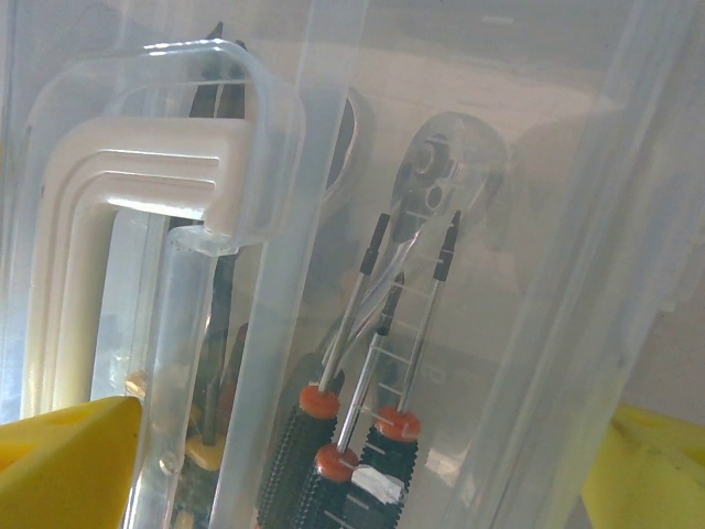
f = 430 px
Q: Depth of the spot at pixel (416, 265) from the viewer? Answer in a sentence.
A: The camera sees the spot at pixel (416, 265) at a depth of 18.5 cm.
Q: Roughly how far is the spot at pixel (446, 175) from the spot at pixel (578, 182) in the actual scene? Answer in a sentence.
A: Between the spot at pixel (446, 175) and the spot at pixel (578, 182), the distance is 4.9 cm.
Q: Please tell me the depth of the spot at pixel (638, 453) as seen from the camera. Answer in a sentence.
A: The spot at pixel (638, 453) has a depth from the camera of 7.2 cm.
Q: What depth would a depth sensor at the camera report for the spot at pixel (443, 155)? Answer in a sentence.
A: The spot at pixel (443, 155) appears at a camera distance of 17.7 cm.
Q: The spot at pixel (446, 175) vs the spot at pixel (129, 47), which is nearer the lens? Answer in a sentence.
A: Between the spot at pixel (446, 175) and the spot at pixel (129, 47), the lens is nearest to the spot at pixel (446, 175).
Q: Tell me the distance from the viewpoint to the spot at pixel (578, 182). Answer in a sentence.
A: From where the picture was taken, the spot at pixel (578, 182) is about 15.6 cm away.
